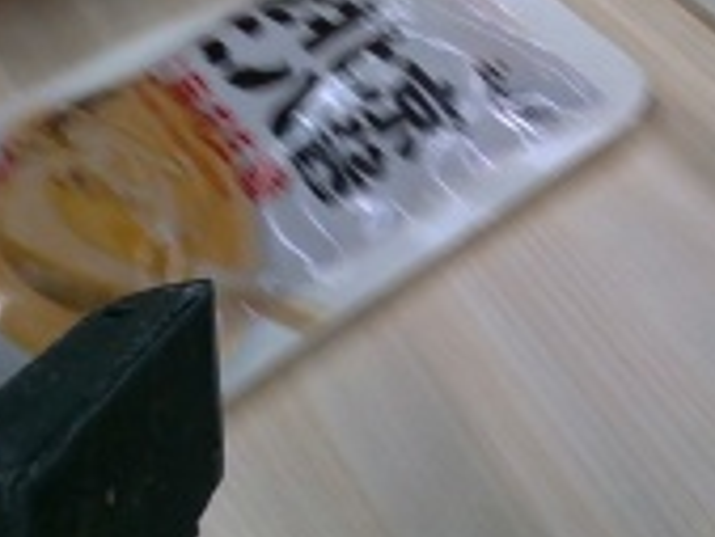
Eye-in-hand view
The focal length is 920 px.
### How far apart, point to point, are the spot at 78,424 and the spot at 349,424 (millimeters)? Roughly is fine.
Just about 96 mm.

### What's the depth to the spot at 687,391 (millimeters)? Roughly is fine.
The depth is 152 mm.

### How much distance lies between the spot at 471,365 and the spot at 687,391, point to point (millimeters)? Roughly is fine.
Best guess: 38 mm.

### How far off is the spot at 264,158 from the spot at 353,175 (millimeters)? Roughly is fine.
The distance is about 17 mm.

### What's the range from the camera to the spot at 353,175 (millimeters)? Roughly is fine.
Depth: 176 mm.

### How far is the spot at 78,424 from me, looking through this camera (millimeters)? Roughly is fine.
70 mm, roughly.

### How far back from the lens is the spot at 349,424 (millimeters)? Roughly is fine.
162 mm.

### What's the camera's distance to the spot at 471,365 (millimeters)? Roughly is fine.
Looks like 163 mm.

